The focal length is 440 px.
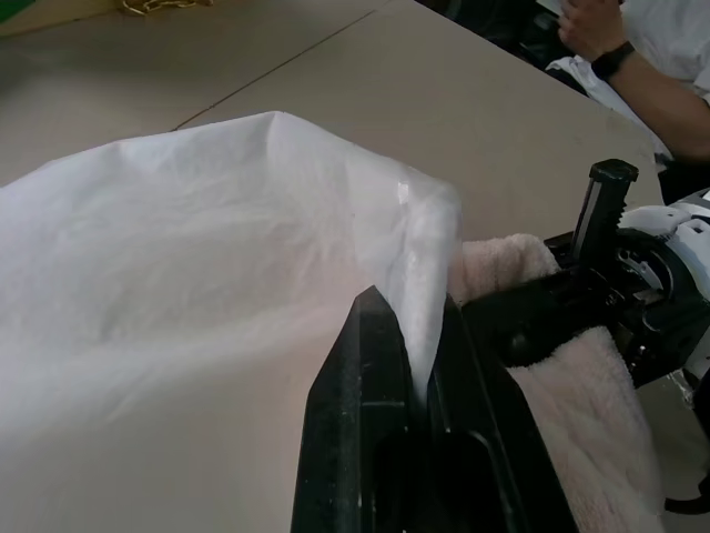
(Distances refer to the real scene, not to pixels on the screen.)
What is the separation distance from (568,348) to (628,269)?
4.9 cm

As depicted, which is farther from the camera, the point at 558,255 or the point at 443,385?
the point at 558,255

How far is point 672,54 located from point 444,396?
1093 millimetres

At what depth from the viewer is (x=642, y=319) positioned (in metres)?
0.14

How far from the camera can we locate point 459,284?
14.8 cm

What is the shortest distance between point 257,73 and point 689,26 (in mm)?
924

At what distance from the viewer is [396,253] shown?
7.8cm

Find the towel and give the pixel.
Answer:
[589, 412]

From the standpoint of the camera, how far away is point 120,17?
0.34m

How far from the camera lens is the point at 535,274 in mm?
166

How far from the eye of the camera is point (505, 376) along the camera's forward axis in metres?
0.06

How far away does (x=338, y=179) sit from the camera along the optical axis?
0.10m

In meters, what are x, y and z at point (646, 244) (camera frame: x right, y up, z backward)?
(0.110, 0.008, -0.163)

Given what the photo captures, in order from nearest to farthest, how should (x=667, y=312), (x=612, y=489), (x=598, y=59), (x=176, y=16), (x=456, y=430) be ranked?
1. (x=456, y=430)
2. (x=612, y=489)
3. (x=667, y=312)
4. (x=176, y=16)
5. (x=598, y=59)

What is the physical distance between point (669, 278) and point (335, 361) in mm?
146

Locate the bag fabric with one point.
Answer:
[199, 279]

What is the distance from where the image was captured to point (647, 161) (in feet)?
1.87

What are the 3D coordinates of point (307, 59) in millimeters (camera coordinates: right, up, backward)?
(-42, 187, -393)

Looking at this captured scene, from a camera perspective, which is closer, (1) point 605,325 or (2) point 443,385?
(2) point 443,385
